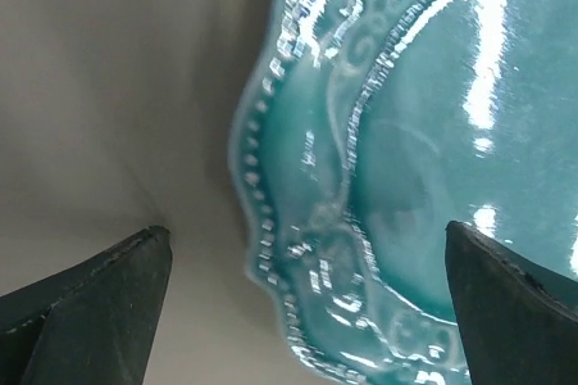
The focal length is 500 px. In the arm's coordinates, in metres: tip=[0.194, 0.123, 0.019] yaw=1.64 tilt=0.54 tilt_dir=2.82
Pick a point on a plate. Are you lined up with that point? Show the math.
Plate: pixel (483, 53)
Where the gripper would land: (304, 237)
Gap right in the picture ≈ 0.053 m
Gap up in the picture ≈ 0.051 m
Picture right, in the arm's axes = (cos(yaw), sin(yaw)) = (cos(1.64), sin(1.64)) = (-0.069, 0.998)
Picture up, in the arm's axes = (-sin(yaw), cos(yaw)) = (-0.998, -0.069)
Move = gap right * picture right + gap up * picture up = 0.053 * (-0.069, 0.998) + 0.051 * (-0.998, -0.069) = (-0.055, 0.049) m
New position = tip + move = (0.194, 0.123) + (-0.055, 0.049) = (0.139, 0.172) m
Length of the move = sqrt((-0.055)^2 + 0.049^2) = 0.074 m
Lined up (within 0.02 m)? 0.074 >= 0.02, so no
